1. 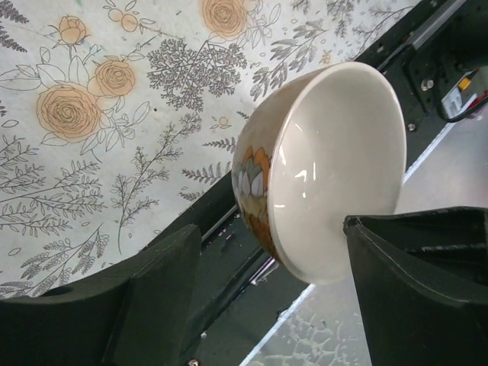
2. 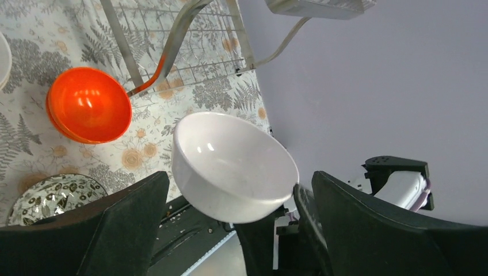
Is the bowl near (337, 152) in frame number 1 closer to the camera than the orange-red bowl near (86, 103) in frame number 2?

Yes.

